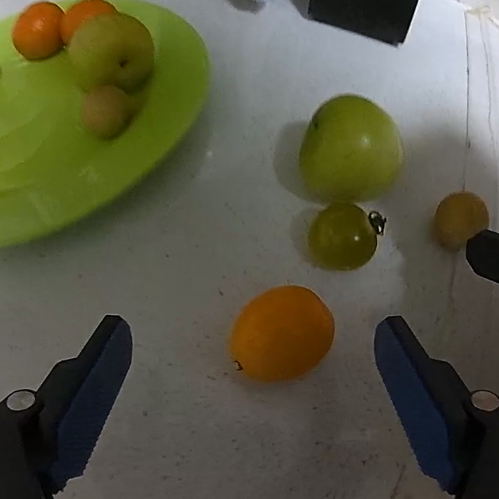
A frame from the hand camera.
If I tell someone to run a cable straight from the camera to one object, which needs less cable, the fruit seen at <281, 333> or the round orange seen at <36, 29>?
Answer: the fruit
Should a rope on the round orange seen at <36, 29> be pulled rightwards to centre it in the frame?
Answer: yes
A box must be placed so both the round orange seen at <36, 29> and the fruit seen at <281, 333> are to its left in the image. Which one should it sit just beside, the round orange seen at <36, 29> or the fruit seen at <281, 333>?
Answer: the fruit
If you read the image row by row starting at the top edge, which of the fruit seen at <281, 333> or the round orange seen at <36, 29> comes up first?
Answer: the round orange
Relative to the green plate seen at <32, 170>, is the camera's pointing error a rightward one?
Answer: yes
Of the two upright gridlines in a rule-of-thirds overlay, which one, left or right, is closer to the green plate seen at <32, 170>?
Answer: left
